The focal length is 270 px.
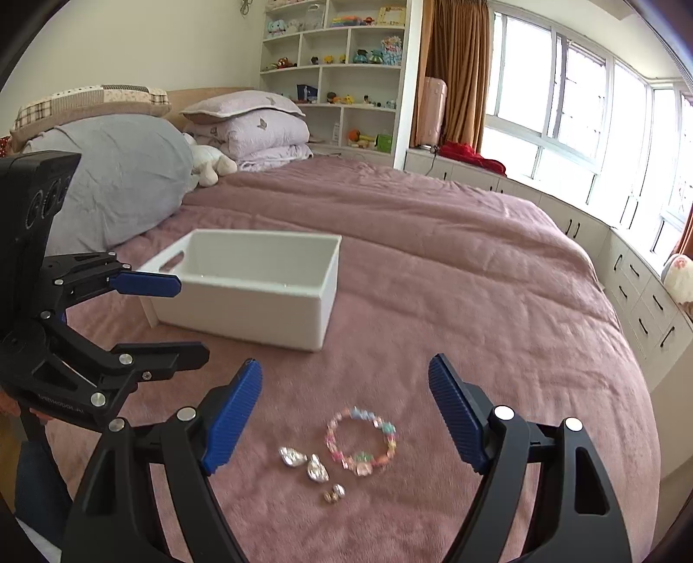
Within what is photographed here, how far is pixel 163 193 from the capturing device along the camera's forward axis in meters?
0.614

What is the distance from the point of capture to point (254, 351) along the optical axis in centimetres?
33.6

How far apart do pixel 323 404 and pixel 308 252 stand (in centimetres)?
25.2

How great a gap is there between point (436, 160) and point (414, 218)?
1314 millimetres

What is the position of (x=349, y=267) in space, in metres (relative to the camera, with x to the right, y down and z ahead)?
(0.006, -0.040, 0.520)

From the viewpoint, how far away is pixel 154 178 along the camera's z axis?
1.822ft

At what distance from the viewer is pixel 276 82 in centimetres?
154.2

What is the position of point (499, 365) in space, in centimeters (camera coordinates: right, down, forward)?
(22.4, 11.4, 33.3)

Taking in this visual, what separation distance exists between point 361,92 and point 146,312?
1776 mm

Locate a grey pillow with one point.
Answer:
(117, 182)

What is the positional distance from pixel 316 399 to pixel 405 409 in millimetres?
104

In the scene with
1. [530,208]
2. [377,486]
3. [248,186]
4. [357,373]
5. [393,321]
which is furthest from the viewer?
[530,208]

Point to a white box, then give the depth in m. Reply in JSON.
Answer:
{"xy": [247, 286], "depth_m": 0.289}

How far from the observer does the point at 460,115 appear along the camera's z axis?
5.504ft

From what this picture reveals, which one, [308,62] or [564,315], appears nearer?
[564,315]

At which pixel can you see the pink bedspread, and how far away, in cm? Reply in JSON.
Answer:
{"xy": [433, 260], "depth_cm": 57.8}

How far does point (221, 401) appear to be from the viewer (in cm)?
8.1

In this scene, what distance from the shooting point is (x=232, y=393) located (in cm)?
8.6

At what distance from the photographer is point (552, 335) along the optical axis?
1.252 ft

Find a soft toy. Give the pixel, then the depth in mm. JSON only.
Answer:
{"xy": [208, 163], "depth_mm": 944}

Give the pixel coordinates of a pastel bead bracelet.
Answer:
(362, 440)

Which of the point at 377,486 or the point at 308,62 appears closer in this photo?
the point at 377,486
